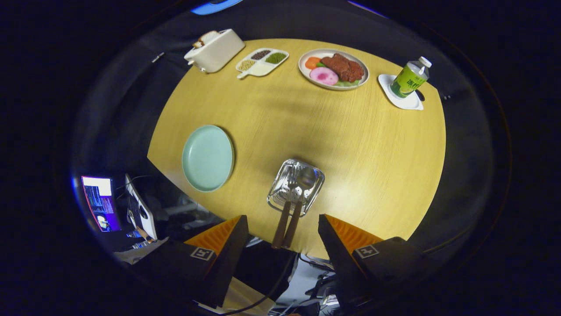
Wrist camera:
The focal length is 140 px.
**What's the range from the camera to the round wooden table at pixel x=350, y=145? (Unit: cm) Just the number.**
30.8

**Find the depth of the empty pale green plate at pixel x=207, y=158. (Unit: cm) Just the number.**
38.7

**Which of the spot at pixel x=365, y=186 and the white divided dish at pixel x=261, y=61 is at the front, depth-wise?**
spot at pixel x=365, y=186

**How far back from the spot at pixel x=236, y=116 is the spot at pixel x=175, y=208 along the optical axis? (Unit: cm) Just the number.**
69.6

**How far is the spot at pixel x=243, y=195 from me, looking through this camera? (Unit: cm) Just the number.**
35.9

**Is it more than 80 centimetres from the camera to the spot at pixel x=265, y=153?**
Nope.

